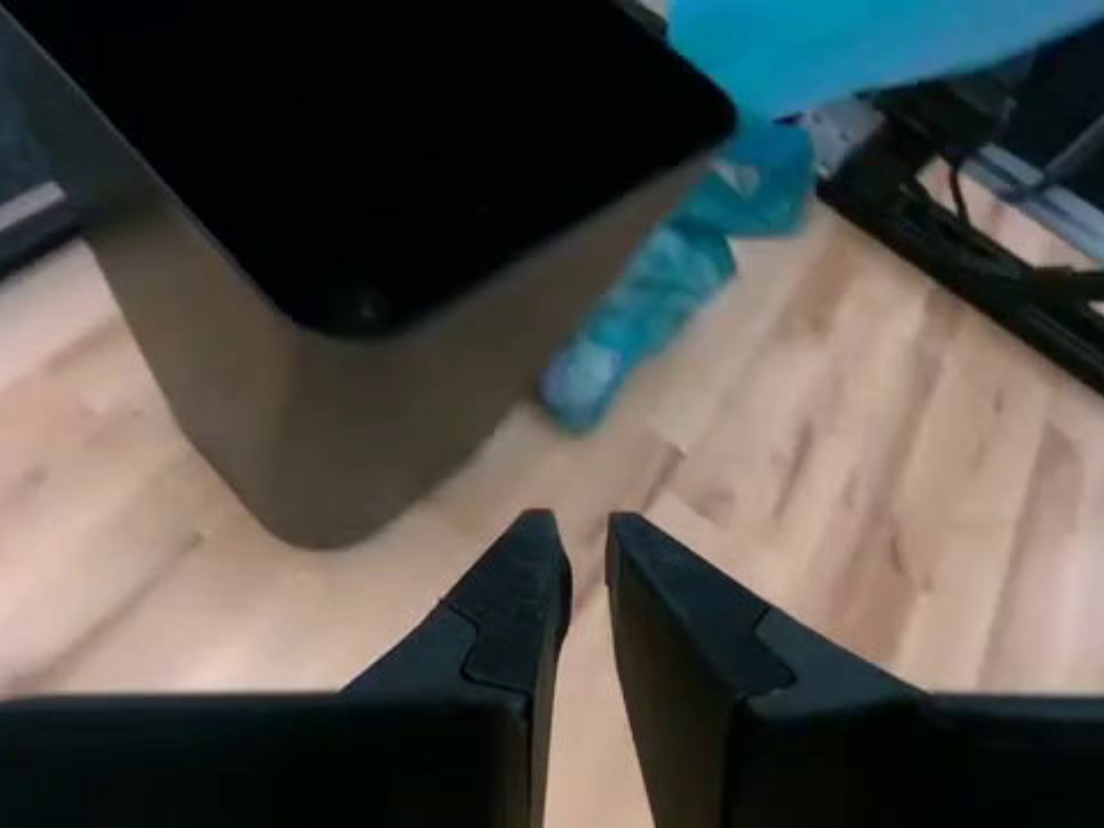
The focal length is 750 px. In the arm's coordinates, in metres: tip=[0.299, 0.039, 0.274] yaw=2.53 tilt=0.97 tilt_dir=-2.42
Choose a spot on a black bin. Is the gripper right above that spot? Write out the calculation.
Black bin: pixel (371, 180)
Spot straight below the gripper: (349, 791)
Gap right in the image ≈ -0.033 m (measured parallel to the ground, though from here the point appears right of the landing spot)
Gap up in the image ≈ 0.297 m
Image right, in the arm's axes = (cos(yaw), sin(yaw)) = (cos(2.53), sin(2.53)) = (-0.819, 0.574)
Image up, in the arm's axes = (-sin(yaw), cos(yaw)) = (-0.574, -0.819)
Move = gap right × image right + gap up × image up = -0.033 × (-0.819, 0.574) + 0.297 × (-0.574, -0.819) = (-0.143, -0.262) m
Goal = tip + move = (0.299, 0.039) + (-0.143, -0.262) = (0.156, -0.223) m
Distance to move = √((-0.143)² + (-0.262)²) = 0.298 m
Lined up (within 0.02 m)? 0.298 ≥ 0.02, so no
